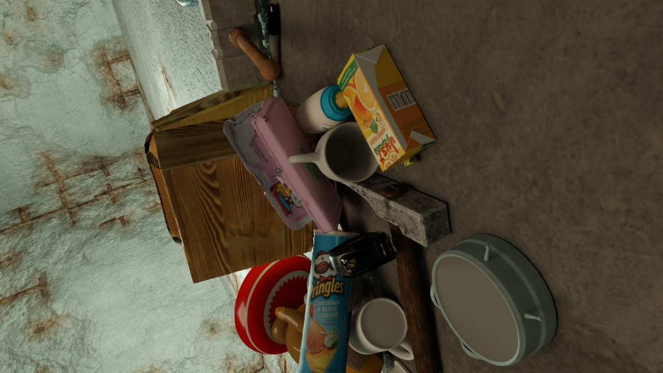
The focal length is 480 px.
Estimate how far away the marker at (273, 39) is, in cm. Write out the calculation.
Edge pixels: (275, 3), (275, 75)
Physical span across the line of sight ≈ 11.1 cm
Span in the image = 75 − 3 = 72 px
Depth = focal length × physical span ÷ span in the image = 480 × 11.1 ÷ 72 = 74.0 cm
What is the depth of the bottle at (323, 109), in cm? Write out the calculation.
Edge pixels: (298, 123), (345, 99)
Physical span across the line of sight ≈ 6.8 cm
Span in the image = √((345 − 298)² + (123 − 99)²) = 53 px
Depth = focal length × physical span ÷ span in the image = 480 × 6.8 ÷ 53 = 61.6 cm
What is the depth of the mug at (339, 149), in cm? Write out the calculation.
Edge pixels: (289, 162), (358, 126)
Physical span across the line of sight ≈ 9.8 cm
Span in the image = √((358 − 289)² + (162 − 126)²) = 78 px
Depth = focal length × physical span ÷ span in the image = 480 × 9.8 ÷ 78 = 60.3 cm
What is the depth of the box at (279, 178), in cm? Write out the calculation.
Edge pixels: (249, 107), (324, 233)
Physical span across the line of sight ≈ 20.6 cm
Span in the image = √((324 − 249)² + (233 − 107)²) = 147 px
Depth = focal length × physical span ÷ span in the image = 480 × 20.6 ÷ 147 = 67.3 cm
